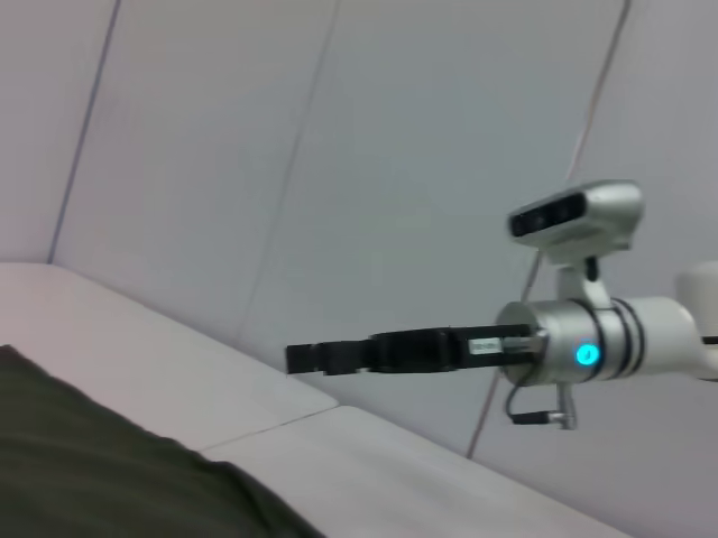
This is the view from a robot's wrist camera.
Roughly how far is the point at 148,484 from the point at 157,103 in the actual scene? Measure in cm. -> 70 cm
What's the z-distance of the point at 108,385 from the camera? Measure in cm. -> 73 cm
How far back from the lens is the point at 202,182? Measure in cm. -> 104 cm
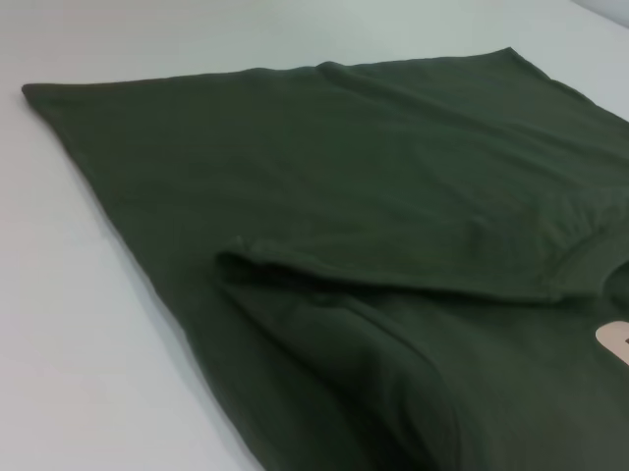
Roughly how far is the point at 288,205 from the point at 359,121 in the actual scene? Measure in cm. -> 15 cm
What's the z-distance of the point at 428,301 from the camera? Measure in cm. -> 32 cm
How far back from the lens is the point at 50,291? Measure in cm. -> 28 cm
